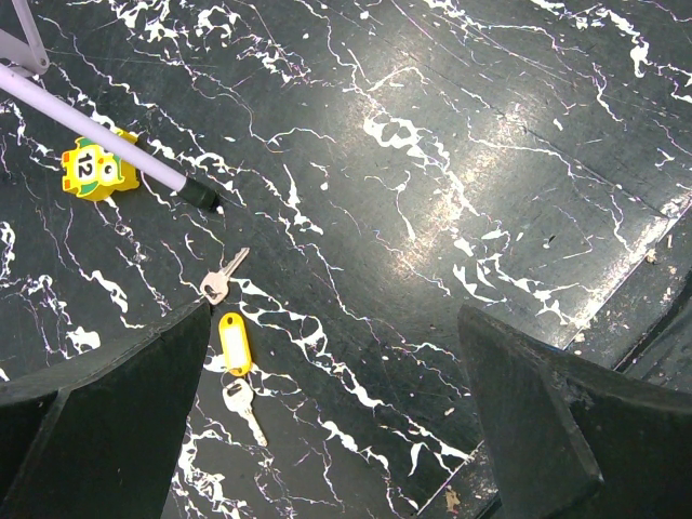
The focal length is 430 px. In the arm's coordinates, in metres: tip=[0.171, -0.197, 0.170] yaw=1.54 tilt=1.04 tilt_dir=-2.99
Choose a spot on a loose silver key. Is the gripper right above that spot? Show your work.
Loose silver key: at (225, 275)
Going straight down, the gripper lands at: (397, 320)
Offset right in the image ~ -0.136 m
Offset up in the image ~ 0.034 m
Image right, in the arm's axes = (cos(yaw), sin(yaw)) = (cos(1.54), sin(1.54)) = (0.031, 1.000)
Image up, in the arm's axes = (-sin(yaw), cos(yaw)) = (-1.000, 0.031)
Move = offset right * image right + offset up * image up = -0.136 * (0.031, 1.000) + 0.034 * (-1.000, 0.031) = (-0.038, -0.135) m
Goal = tip + move = (0.171, -0.197) + (-0.038, -0.135) = (0.133, -0.332) m
Distance to move = sqrt((-0.038)**2 + (-0.135)**2) = 0.140 m
Lined up (within 0.02 m)? 0.140 >= 0.02, so no
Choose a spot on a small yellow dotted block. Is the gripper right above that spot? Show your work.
Small yellow dotted block: at (97, 171)
Going straight down, the gripper lands at: (397, 320)
Offset right in the image ~ -0.256 m
Offset up in the image ~ 0.125 m
Image right, in the arm's axes = (cos(yaw), sin(yaw)) = (cos(1.54), sin(1.54)) = (0.031, 1.000)
Image up, in the arm's axes = (-sin(yaw), cos(yaw)) = (-1.000, 0.031)
Move = offset right * image right + offset up * image up = -0.256 * (0.031, 1.000) + 0.125 * (-1.000, 0.031) = (-0.133, -0.252) m
Goal = tip + move = (0.171, -0.197) + (-0.133, -0.252) = (0.038, -0.449) m
Distance to move = sqrt((-0.133)**2 + (-0.252)**2) = 0.285 m
Lined up (within 0.02 m)? 0.285 >= 0.02, so no
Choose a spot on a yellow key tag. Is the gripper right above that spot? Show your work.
Yellow key tag: at (234, 342)
Going straight down, the gripper lands at: (397, 320)
Offset right in the image ~ -0.125 m
Offset up in the image ~ -0.018 m
Image right, in the arm's axes = (cos(yaw), sin(yaw)) = (cos(1.54), sin(1.54)) = (0.031, 1.000)
Image up, in the arm's axes = (-sin(yaw), cos(yaw)) = (-1.000, 0.031)
Move = offset right * image right + offset up * image up = -0.125 * (0.031, 1.000) + (-0.018) * (-1.000, 0.031) = (0.014, -0.126) m
Goal = tip + move = (0.171, -0.197) + (0.014, -0.126) = (0.185, -0.323) m
Distance to move = sqrt(0.014**2 + (-0.126)**2) = 0.127 m
Lined up (within 0.02 m)? 0.127 >= 0.02, so no
